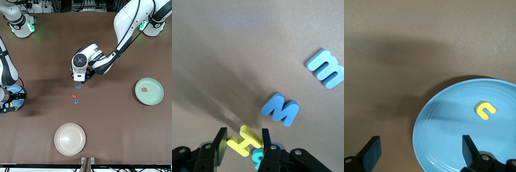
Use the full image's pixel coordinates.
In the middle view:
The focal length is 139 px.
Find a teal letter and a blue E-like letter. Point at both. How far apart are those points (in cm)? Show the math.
Teal letter: pixel (257, 156), depth ≈ 19.2 cm
Blue E-like letter: pixel (326, 69), depth ≈ 13.4 cm
Offset across the image ≈ 13.2 cm
Depth offset = 19.2 - 13.4 = 5.8 cm
Straight-line distance = √(offset across the image² + depth offset²) = √(13.2² + 5.8²) = 14.4 cm
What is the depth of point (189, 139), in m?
0.208
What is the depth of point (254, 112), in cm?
17.3
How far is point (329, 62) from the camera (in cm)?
13.2
